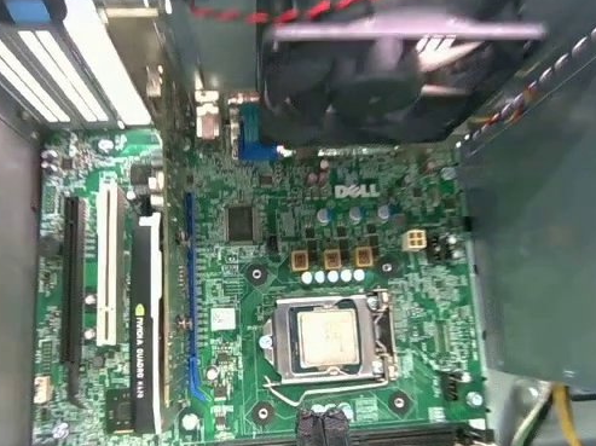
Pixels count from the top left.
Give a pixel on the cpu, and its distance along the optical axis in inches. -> (329, 339), 10.3 in
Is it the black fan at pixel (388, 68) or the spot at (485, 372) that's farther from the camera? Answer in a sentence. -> Comparing the black fan at pixel (388, 68) with the spot at (485, 372), the object at greater depth is the spot at (485, 372).
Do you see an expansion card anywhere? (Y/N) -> Y
